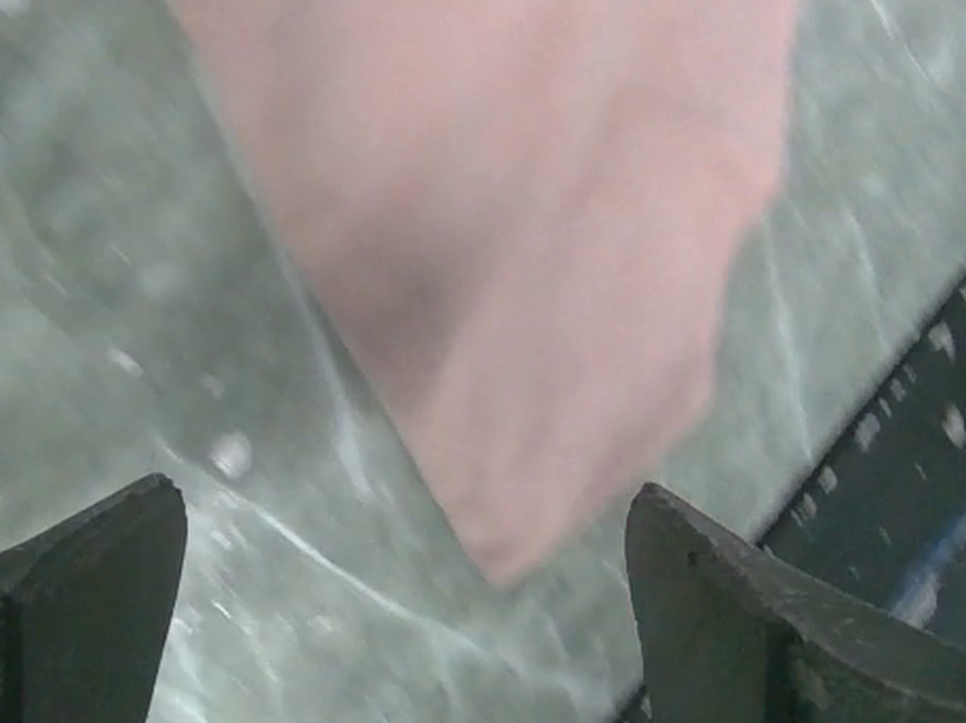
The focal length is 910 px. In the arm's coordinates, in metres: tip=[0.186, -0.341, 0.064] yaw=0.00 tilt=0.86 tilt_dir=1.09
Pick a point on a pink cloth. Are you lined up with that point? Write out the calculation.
Pink cloth: pixel (494, 43)
Where the gripper would land if it went straight down: (296, 436)
Offset right in the picture ≈ 0.044 m
Offset up in the picture ≈ 0.085 m
Picture right, in the arm's axes = (cos(yaw), sin(yaw)) = (cos(0.00), sin(0.00)) = (1.000, 0.000)
Picture up, in the arm's axes = (-sin(yaw), cos(yaw)) = (0.000, 1.000)
Move = offset right × picture right + offset up × picture up = 0.044 × (1.000, 0.000) + 0.085 × (0.000, 1.000) = (0.044, 0.085) m
Goal = tip + move = (0.186, -0.341) + (0.044, 0.085) = (0.230, -0.256) m
Length of the move = √(0.044² + 0.085²) = 0.096 m
Lined up (within 0.02 m)? 0.096 ≥ 0.02, so no
